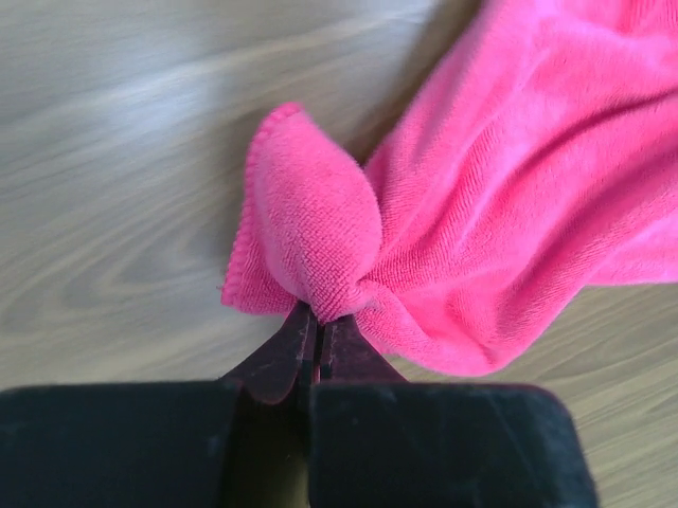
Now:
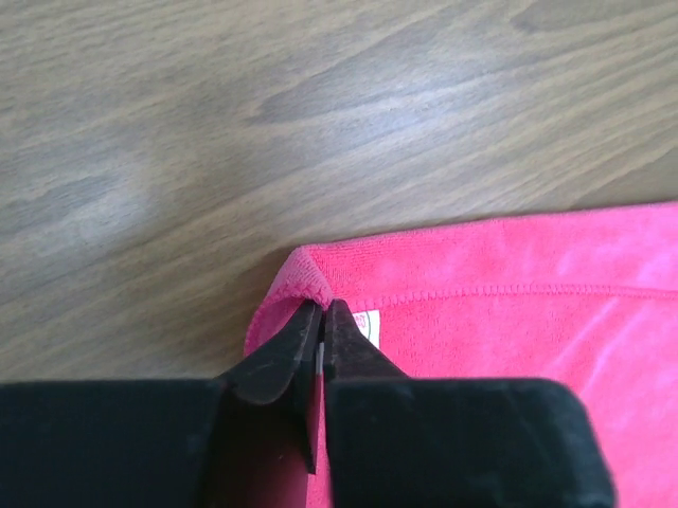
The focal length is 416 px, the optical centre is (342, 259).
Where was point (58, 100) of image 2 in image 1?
out of view
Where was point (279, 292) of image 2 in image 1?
moved
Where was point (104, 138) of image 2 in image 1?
out of view
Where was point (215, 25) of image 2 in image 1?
out of view
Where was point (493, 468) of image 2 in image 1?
on the gripper
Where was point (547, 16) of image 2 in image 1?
out of view
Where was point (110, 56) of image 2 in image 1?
out of view
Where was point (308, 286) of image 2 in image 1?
moved
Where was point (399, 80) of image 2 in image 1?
out of view
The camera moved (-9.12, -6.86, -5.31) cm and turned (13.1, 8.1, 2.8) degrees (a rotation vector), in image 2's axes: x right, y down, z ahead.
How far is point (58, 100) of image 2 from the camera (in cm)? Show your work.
In image 1: out of view, so can't triangulate
Depth by eye ≈ 13.0 cm
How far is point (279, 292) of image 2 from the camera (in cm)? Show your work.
In image 1: it moved, so can't triangulate
Depth by eye ≈ 14.9 cm
